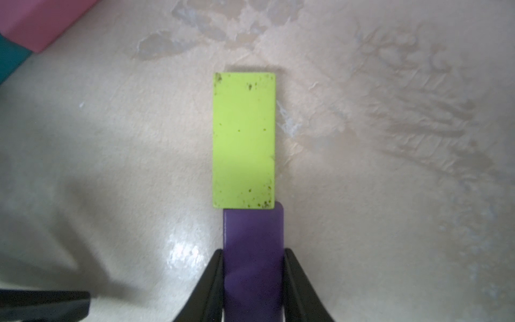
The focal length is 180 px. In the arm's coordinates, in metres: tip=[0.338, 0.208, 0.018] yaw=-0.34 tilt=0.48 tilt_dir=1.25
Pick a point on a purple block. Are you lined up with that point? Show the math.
Purple block: at (253, 231)
Where the gripper would land: (255, 262)
Error right in the picture ≈ -0.001 m
Error up in the picture ≈ 0.018 m
Picture right, in the arm's axes = (cos(yaw), sin(yaw)) = (cos(-0.34), sin(-0.34)) = (0.943, -0.333)
Picture up, in the arm's axes = (-sin(yaw), cos(yaw)) = (0.333, 0.943)
Move = error right × picture right + error up × picture up = -0.001 × (0.943, -0.333) + 0.018 × (0.333, 0.943) = (0.005, 0.017) m
Goal = tip + move = (0.338, 0.208) + (0.005, 0.017) = (0.343, 0.225) m
Distance to move = √(0.005² + 0.017²) = 0.018 m
Lined up (within 0.02 m)? 0.018 < 0.02, so yes
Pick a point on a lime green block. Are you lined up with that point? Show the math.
Lime green block: at (243, 140)
Where the gripper would land: (255, 262)
Error right in the picture ≈ -0.006 m
Error up in the picture ≈ 0.059 m
Picture right, in the arm's axes = (cos(yaw), sin(yaw)) = (cos(-0.34), sin(-0.34)) = (0.943, -0.333)
Picture up, in the arm's axes = (-sin(yaw), cos(yaw)) = (0.333, 0.943)
Move = error right × picture right + error up × picture up = -0.006 × (0.943, -0.333) + 0.059 × (0.333, 0.943) = (0.014, 0.058) m
Goal = tip + move = (0.338, 0.208) + (0.014, 0.058) = (0.352, 0.266) m
Distance to move = √(0.014² + 0.058²) = 0.060 m
Lined up (within 0.02 m)? 0.060 ≥ 0.02, so no
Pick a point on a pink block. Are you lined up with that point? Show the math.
Pink block: at (42, 22)
Where the gripper would land: (255, 262)
Error right in the picture ≈ -0.110 m
Error up in the picture ≈ 0.115 m
Picture right, in the arm's axes = (cos(yaw), sin(yaw)) = (cos(-0.34), sin(-0.34)) = (0.943, -0.333)
Picture up, in the arm's axes = (-sin(yaw), cos(yaw)) = (0.333, 0.943)
Move = error right × picture right + error up × picture up = -0.110 × (0.943, -0.333) + 0.115 × (0.333, 0.943) = (-0.065, 0.145) m
Goal = tip + move = (0.338, 0.208) + (-0.065, 0.145) = (0.273, 0.353) m
Distance to move = √((-0.065)² + 0.145²) = 0.159 m
Lined up (within 0.02 m)? 0.159 ≥ 0.02, so no
